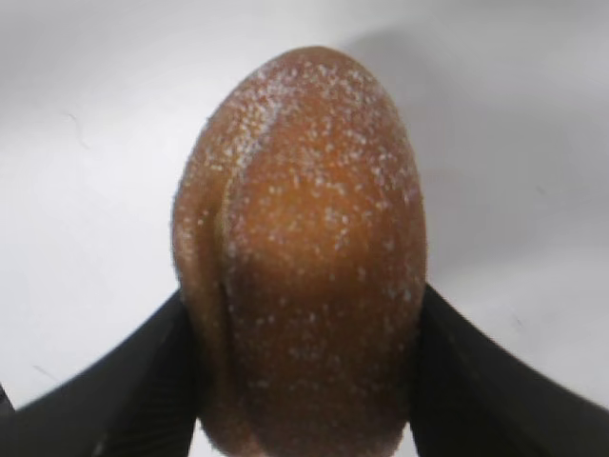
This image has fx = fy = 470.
* **farther of the surface at (5, 76) and the surface at (292, 266):** The surface at (5, 76)
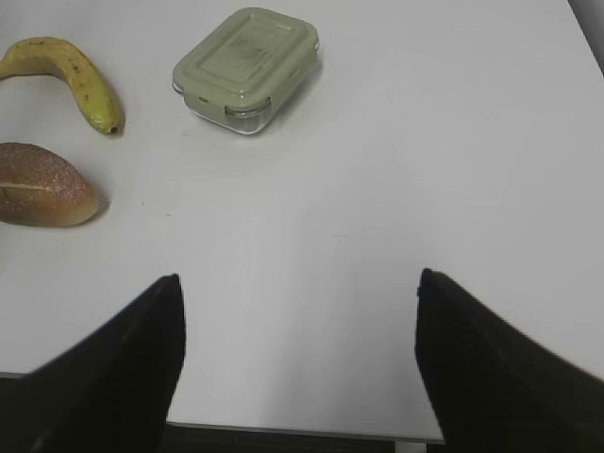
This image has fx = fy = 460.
* **farther of the surface at (444, 144) and the surface at (276, 431):** The surface at (444, 144)
